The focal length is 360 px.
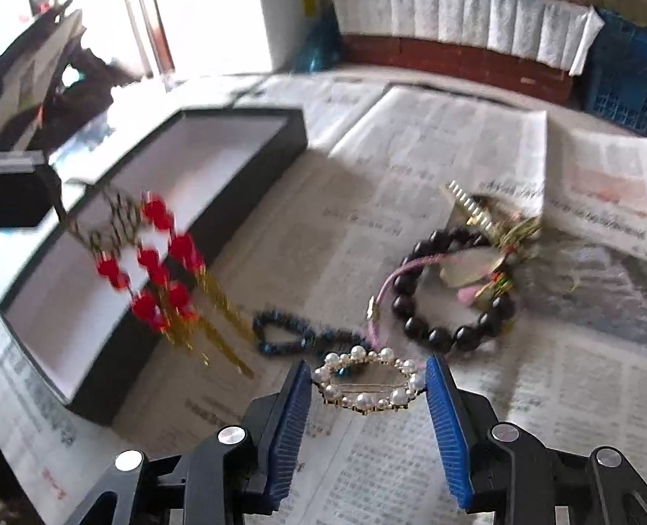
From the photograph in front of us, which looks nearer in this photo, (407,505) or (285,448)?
(285,448)

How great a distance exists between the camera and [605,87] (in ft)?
3.386

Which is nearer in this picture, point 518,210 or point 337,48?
point 518,210

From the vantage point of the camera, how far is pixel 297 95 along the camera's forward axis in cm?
42.0

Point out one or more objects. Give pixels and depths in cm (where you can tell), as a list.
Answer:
- pearl ring hair clip [368,387]
- blue bead strand [301,337]
- black tray [236,195]: 25.5 cm
- dark bead bracelet [458,297]

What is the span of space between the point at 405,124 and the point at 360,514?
1.088 ft

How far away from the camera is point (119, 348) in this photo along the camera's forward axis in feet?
0.593

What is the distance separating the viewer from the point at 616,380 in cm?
14.3

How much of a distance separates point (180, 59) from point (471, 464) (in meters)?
2.394

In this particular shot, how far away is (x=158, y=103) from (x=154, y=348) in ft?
1.537

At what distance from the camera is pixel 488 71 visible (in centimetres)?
129.2

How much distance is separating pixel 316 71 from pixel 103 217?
159.4 centimetres

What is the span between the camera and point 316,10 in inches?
66.50

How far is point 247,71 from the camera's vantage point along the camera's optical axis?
1725mm

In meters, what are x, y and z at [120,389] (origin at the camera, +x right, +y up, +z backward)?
(-0.128, -0.075, -0.185)

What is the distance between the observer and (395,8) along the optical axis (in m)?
1.290

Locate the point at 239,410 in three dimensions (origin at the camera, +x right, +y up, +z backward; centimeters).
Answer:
(-4.7, -7.9, -17.7)

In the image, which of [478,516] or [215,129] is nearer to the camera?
[478,516]
